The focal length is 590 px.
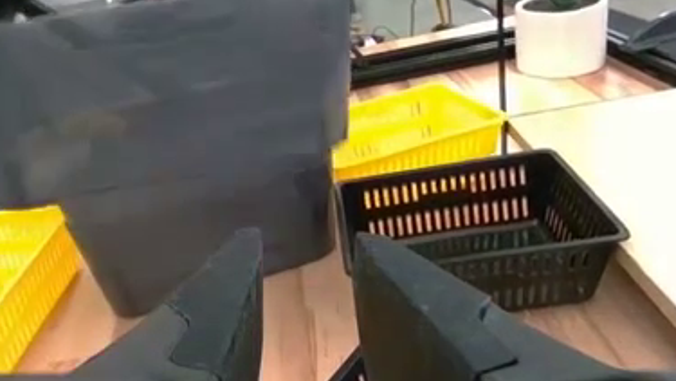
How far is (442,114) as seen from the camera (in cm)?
55.6

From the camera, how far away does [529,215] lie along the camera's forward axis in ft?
1.46

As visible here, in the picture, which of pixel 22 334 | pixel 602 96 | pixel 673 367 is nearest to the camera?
pixel 673 367

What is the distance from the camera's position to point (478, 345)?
68mm

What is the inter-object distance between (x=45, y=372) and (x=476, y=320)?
0.38 meters

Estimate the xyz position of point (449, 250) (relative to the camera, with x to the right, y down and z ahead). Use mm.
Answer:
(76, 41, 426)

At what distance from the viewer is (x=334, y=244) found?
452mm

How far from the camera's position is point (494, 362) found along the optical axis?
0.06m

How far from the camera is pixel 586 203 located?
0.38 meters

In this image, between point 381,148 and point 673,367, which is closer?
point 673,367

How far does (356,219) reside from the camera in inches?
17.26

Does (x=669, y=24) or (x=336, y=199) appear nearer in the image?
(x=336, y=199)

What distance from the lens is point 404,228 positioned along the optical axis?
44.8cm

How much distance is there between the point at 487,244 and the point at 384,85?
1.143 feet

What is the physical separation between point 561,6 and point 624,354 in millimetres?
464

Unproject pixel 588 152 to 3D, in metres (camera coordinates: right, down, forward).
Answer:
(0.179, -0.029, 0.446)

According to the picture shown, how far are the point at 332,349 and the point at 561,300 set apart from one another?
138 mm

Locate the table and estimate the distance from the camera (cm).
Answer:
(307,309), 40.0 cm
